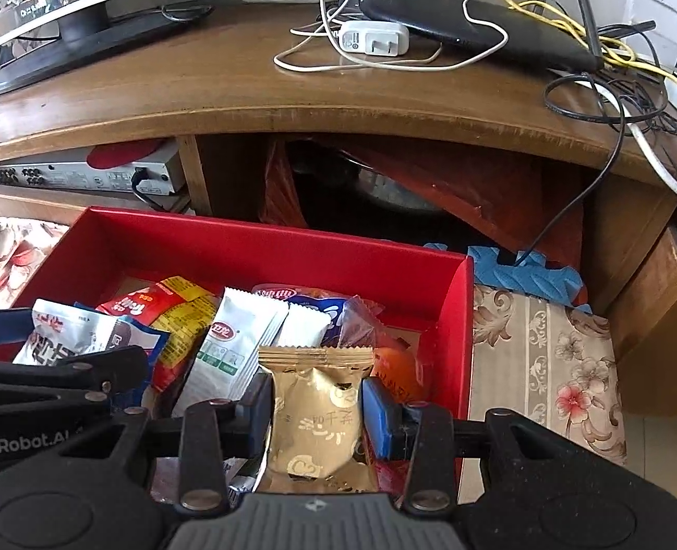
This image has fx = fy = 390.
The small gold packet at 317,417 sits 129 mm from the camera.
The distance between the lens and the surface at 627,221 is 312 mm.
The scene depth at the surface at 567,310 is 254 mm.
Taking depth into account, the surface at 567,310 and the small gold packet at 317,417 are 219 mm apart.
The surface at 61,33 lies at roughly 463 mm from the camera.
